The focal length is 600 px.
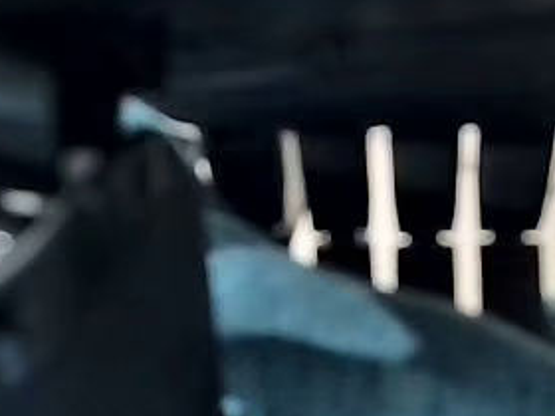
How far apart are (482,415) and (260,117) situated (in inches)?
2.08

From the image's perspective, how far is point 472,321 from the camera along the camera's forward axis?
0.292 ft

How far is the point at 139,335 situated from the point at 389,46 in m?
0.043

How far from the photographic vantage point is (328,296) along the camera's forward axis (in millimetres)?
91

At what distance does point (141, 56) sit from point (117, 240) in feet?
0.062

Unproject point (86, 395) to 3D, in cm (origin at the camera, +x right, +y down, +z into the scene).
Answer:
(-2.0, 2.0, 6.9)

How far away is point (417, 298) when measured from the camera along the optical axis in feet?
0.303

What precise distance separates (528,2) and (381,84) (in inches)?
0.72

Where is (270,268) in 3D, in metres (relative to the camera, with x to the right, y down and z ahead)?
(-0.001, 0.010, 0.095)

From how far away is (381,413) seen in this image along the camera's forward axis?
0.264ft

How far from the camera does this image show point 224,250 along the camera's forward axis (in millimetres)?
95

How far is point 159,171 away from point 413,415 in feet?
0.152

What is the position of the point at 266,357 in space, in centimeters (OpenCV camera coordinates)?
(-0.1, 2.1, 8.6)

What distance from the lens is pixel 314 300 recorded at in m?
0.090

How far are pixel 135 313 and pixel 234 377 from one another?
22 mm

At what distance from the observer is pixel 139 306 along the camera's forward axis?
0.233 feet

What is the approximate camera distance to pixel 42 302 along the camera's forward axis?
6.2 centimetres

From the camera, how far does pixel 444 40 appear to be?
2.46 inches
